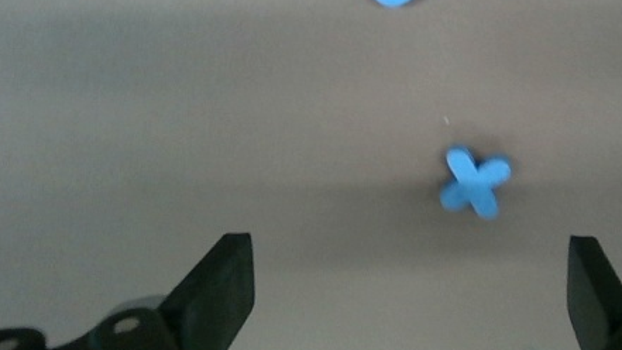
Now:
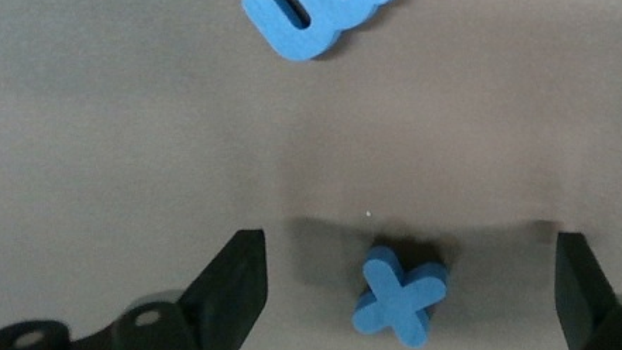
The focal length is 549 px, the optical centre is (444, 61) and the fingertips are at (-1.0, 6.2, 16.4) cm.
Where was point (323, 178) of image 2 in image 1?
[411, 96]
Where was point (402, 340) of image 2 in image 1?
[478, 210]
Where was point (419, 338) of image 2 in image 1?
[491, 207]
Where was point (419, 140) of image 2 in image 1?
[483, 61]
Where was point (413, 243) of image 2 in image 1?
[482, 140]
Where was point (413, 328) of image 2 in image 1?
[487, 200]
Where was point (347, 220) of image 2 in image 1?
[430, 127]
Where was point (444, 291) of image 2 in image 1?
[510, 173]
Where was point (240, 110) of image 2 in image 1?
[348, 48]
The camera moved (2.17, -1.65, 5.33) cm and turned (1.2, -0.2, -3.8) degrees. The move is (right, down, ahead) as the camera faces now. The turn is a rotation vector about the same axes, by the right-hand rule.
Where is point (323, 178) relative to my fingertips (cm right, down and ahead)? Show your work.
Match in image 1: (411, 96)
Lens distortion: small
With the camera's turn undone = (411, 96) rotated by (-1.2, 0.2, 3.8) degrees = (410, 105)
Disparity in x = 410 - 323 = 87 px
Pixels from centre = 410 - 444 = -34 px
Depth = (focal length × move right - pixels from centre × move ahead) / disparity = (549 × 2.17 - (-34) × 5.33) / 87 = (1191.33 - (-181.22)) / 87 = 1372.55 / 87 = 15.8 cm
Right of the camera = (x - centre x) × depth / focal length = (323 - 444) × 15.8 / 549 = -3.5 cm
Down from the camera = (y - centre y) × depth / focal length = (178 - 61) × 15.8 / 549 = 3.4 cm
From the fingertips = (right, down, depth) - fingertips = (-3.5, 3.4, 15.8) - (-1.0, 6.2, 16.4) = (-2.5, -2.8, -0.6) cm
Between the fingers? no
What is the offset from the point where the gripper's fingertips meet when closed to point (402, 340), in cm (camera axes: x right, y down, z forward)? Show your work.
Match in image 1: (478, 210)
Lens distortion: small
With the camera's turn undone = (478, 210) rotated by (-1.2, 0.2, 3.8) degrees = (470, 224)
Disparity in y = 224 - 340 = -116 px
Pixels from centre = 224 - 61 = 163 px
Depth = (focal length × move down - pixels from centre × move ahead) / disparity = (549 × (-1.65) - 163 × 5.33) / (-116) = (-905.85 - 868.79) / (-116) = -1774.64 / (-116) = 15.3 cm
Right of the camera = (x - centre x) × depth / focal length = (402 - 444) × 15.3 / 549 = -1.2 cm
Down from the camera = (y - centre y) × depth / focal length = (340 - 61) × 15.3 / 549 = 7.8 cm
From the fingertips = (right, down, depth) - fingertips = (-1.2, 7.8, 15.3) - (-1.0, 6.2, 16.4) = (-0.2, 1.6, -1.1) cm
Between the fingers? maybe
